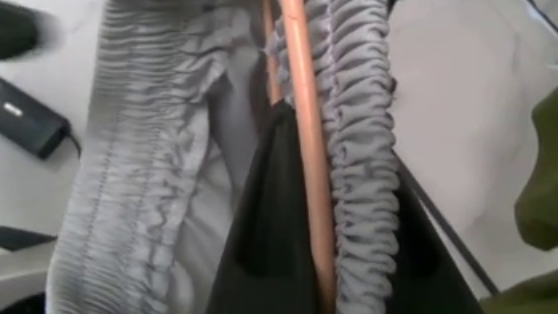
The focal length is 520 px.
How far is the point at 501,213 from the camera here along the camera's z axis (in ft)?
4.107

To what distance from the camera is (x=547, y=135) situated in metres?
0.773

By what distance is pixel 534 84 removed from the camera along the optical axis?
55.76 inches

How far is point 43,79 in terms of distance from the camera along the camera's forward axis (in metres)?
1.170

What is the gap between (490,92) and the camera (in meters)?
1.384

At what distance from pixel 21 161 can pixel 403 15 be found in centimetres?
105.0

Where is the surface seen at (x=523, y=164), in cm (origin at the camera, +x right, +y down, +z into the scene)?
(62.2, 1.7, 131.2)

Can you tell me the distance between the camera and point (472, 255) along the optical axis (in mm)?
1195

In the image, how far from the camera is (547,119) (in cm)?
78.2

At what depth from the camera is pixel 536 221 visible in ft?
2.421

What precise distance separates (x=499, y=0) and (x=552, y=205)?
1.010 metres

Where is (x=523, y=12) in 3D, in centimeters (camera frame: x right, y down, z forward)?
(72.8, -43.1, 150.9)

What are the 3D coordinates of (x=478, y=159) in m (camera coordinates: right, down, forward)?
(0.503, 0.004, 1.300)

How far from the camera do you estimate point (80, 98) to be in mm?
1174
